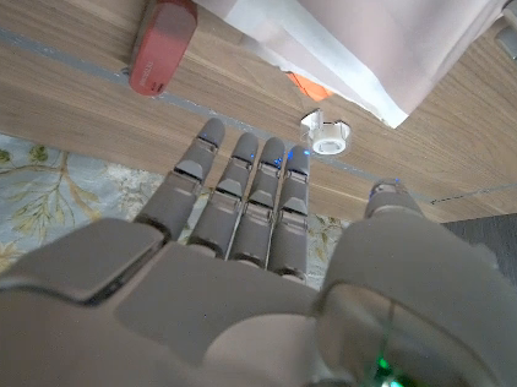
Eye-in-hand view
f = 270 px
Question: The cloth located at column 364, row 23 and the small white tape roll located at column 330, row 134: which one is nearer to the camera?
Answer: The cloth.

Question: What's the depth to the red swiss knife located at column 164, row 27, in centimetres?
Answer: 19.0 cm.

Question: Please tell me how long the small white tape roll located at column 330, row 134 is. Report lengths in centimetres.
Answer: 6.5 cm.

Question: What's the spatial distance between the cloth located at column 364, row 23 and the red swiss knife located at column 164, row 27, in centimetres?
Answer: 13.3 cm.

